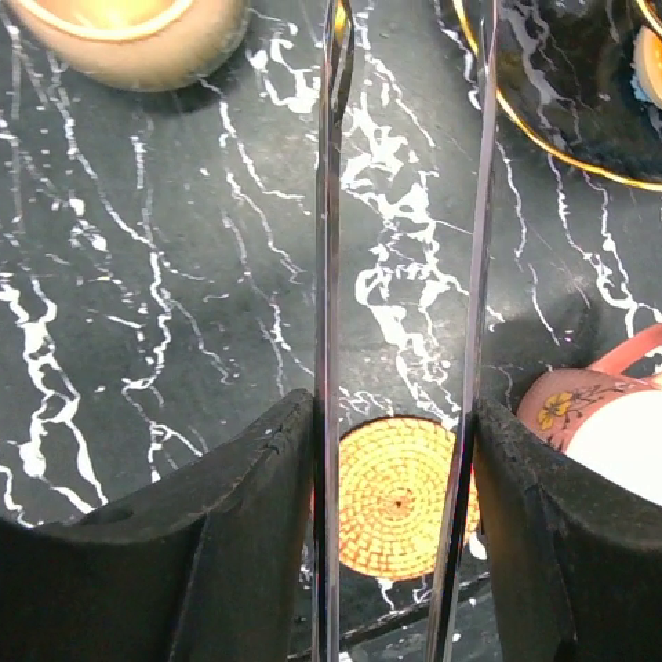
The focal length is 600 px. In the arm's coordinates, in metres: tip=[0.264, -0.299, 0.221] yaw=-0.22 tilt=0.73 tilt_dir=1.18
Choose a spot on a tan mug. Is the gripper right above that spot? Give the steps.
Tan mug: at (625, 426)
Where the gripper would land: (344, 313)
Gap right in the image ≈ 0.122 m
Gap up in the image ≈ -0.042 m
Image right, in the arm's axes = (cos(yaw), sin(yaw)) = (cos(-0.22), sin(-0.22)) = (0.976, -0.218)
Image up, in the arm's axes = (-sin(yaw), cos(yaw)) = (0.218, 0.976)
Move = gap right · image right + gap up · image up = 0.122 · (0.976, -0.218) + (-0.042) · (0.218, 0.976) = (0.110, -0.068) m
New position = tip + move = (0.264, -0.299) + (0.110, -0.068) = (0.374, -0.367) m
Length of the move = √(0.110² + (-0.068)²) = 0.129 m
Lined up (within 0.02 m)? 0.129 ≥ 0.02, so no
